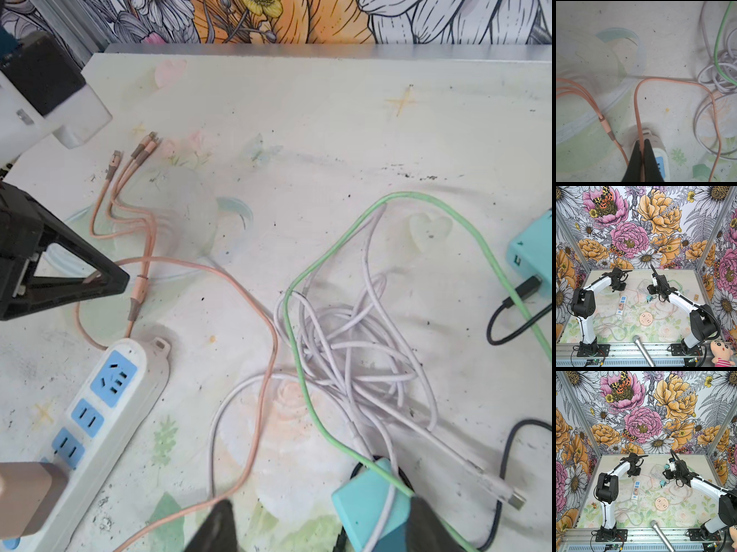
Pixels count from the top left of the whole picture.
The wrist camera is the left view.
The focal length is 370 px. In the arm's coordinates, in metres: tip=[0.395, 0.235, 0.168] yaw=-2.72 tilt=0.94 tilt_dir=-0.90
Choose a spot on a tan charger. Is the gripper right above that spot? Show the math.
Tan charger: pixel (10, 497)
Where the gripper would land: (389, 501)
Error right in the picture ≈ -0.236 m
Error up in the picture ≈ 0.003 m
Picture right, in the arm's axes = (cos(yaw), sin(yaw)) = (cos(-2.72), sin(-2.72)) = (-0.912, -0.409)
Picture up, in the arm's axes = (-sin(yaw), cos(yaw)) = (0.409, -0.912)
Move = error right * picture right + error up * picture up = -0.236 * (-0.912, -0.409) + 0.003 * (0.409, -0.912) = (0.216, 0.094) m
New position = tip + move = (0.395, 0.235) + (0.216, 0.094) = (0.611, 0.329) m
Length of the move = sqrt(0.216^2 + 0.094^2) = 0.236 m
Lined up (within 0.02 m)? 0.236 >= 0.02, so no
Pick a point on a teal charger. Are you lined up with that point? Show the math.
Teal charger: pixel (367, 521)
Where the gripper would land: (389, 501)
Error right in the picture ≈ -0.013 m
Error up in the picture ≈ -0.009 m
Picture right, in the arm's axes = (cos(yaw), sin(yaw)) = (cos(-2.72), sin(-2.72)) = (-0.912, -0.409)
Picture up, in the arm's axes = (-sin(yaw), cos(yaw)) = (0.409, -0.912)
Move = error right * picture right + error up * picture up = -0.013 * (-0.912, -0.409) + (-0.009) * (0.409, -0.912) = (0.008, 0.014) m
New position = tip + move = (0.395, 0.235) + (0.008, 0.014) = (0.403, 0.249) m
Length of the move = sqrt(0.008^2 + 0.014^2) = 0.016 m
Lined up (within 0.02 m)? 0.016 < 0.02, so yes
